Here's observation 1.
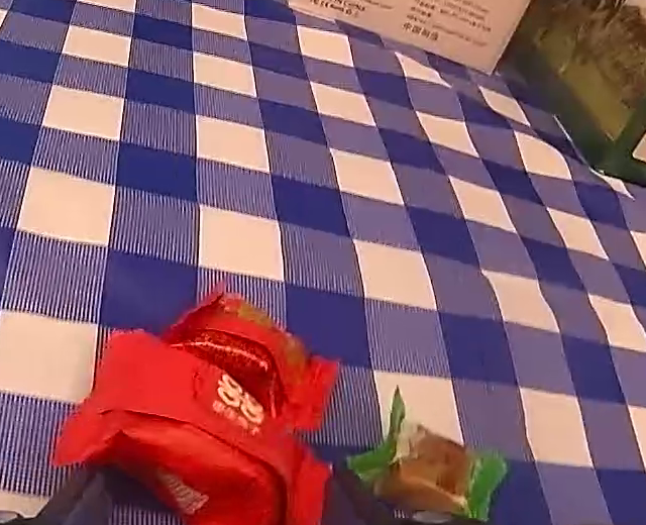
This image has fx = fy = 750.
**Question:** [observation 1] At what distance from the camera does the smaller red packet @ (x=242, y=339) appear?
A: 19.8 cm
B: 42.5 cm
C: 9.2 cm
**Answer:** A

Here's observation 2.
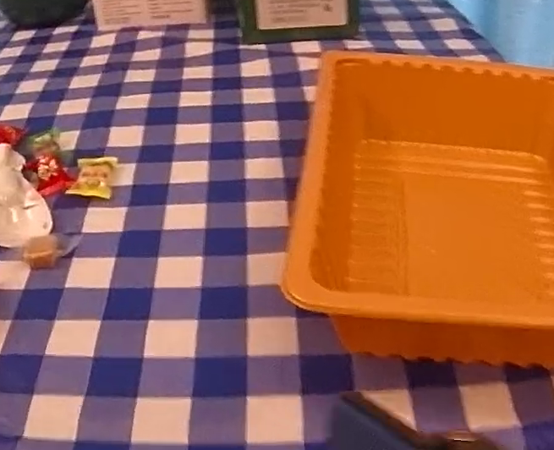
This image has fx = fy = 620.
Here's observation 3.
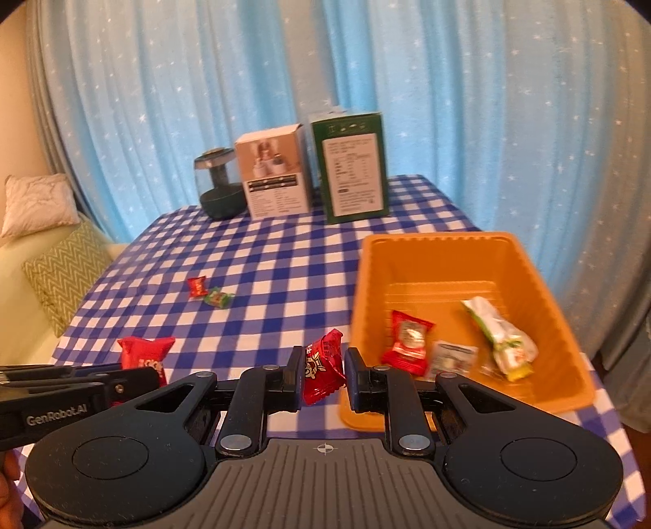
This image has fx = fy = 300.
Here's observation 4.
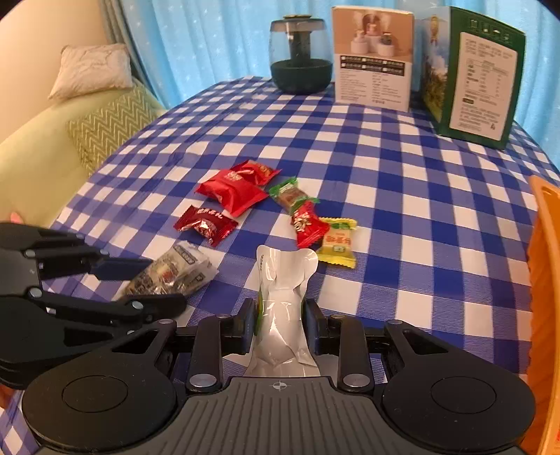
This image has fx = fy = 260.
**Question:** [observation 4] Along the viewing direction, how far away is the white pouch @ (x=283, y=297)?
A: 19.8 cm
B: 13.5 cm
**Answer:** B

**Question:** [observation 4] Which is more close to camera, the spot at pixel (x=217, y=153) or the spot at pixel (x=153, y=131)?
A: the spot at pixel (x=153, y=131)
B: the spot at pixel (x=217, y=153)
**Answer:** B

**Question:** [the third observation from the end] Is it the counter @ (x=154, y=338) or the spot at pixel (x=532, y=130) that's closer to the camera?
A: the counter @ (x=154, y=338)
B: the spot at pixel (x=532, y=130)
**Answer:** A

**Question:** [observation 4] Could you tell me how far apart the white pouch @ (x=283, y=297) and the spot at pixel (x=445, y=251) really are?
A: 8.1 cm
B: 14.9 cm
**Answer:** B

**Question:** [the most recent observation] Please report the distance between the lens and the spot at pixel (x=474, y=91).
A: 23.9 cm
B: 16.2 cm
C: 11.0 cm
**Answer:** A

